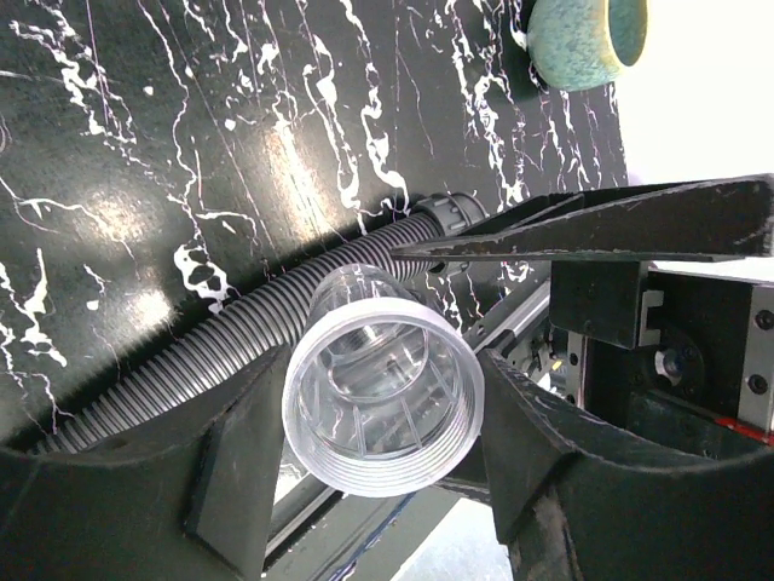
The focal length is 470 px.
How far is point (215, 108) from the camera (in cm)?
29.2
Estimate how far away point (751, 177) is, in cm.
12.2
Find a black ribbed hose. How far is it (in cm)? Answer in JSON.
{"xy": [264, 320], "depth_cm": 29.4}
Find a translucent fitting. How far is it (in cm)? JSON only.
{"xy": [382, 398], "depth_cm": 15.8}
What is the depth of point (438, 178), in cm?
42.2
